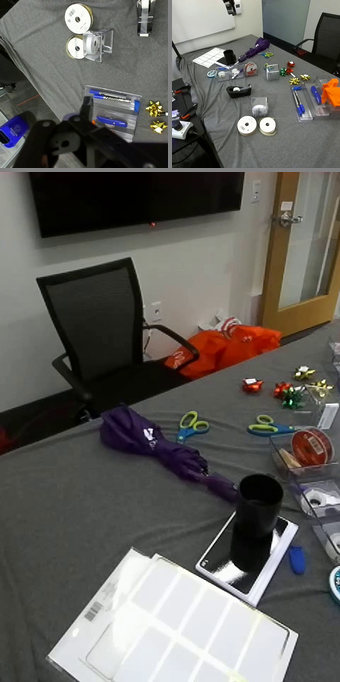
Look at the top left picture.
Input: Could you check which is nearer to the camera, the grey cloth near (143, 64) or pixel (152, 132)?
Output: The grey cloth near (143, 64)
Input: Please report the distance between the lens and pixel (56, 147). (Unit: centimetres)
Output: 11 centimetres
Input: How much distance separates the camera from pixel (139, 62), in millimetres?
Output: 628 millimetres
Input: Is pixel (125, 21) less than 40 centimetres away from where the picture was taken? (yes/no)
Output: No
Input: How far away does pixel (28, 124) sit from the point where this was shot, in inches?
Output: 98 inches
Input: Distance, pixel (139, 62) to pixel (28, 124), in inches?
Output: 86 inches
